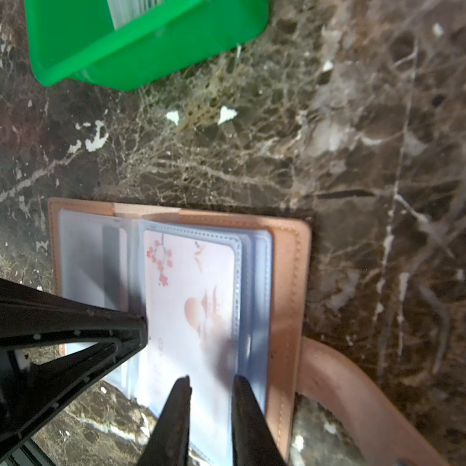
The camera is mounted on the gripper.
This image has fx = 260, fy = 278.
Relative position in the image: is the green tray seen at column 88, row 53 right or left of the pale credit card seen at column 189, row 290?
Answer: Left.
Direction in the image for moving the green tray seen at column 88, row 53 to the pale credit card seen at column 189, row 290? Answer up or down.
Answer: Down.
